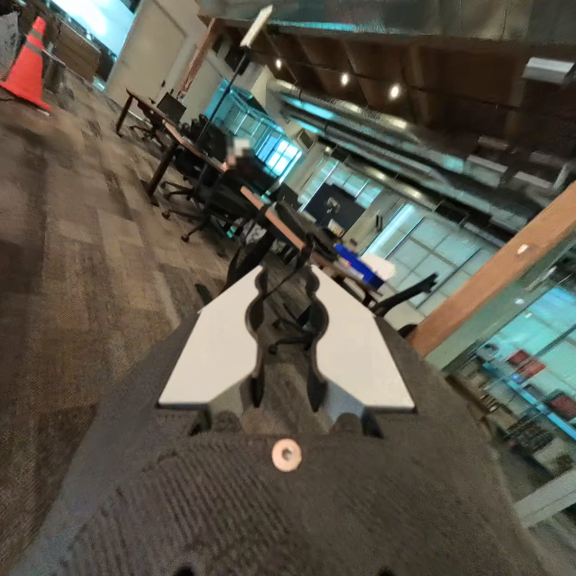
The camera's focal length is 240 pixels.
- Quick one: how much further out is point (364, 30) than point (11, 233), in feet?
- 4.4 feet.
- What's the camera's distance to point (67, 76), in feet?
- 15.7 feet.
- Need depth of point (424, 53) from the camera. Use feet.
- 9.4 feet.
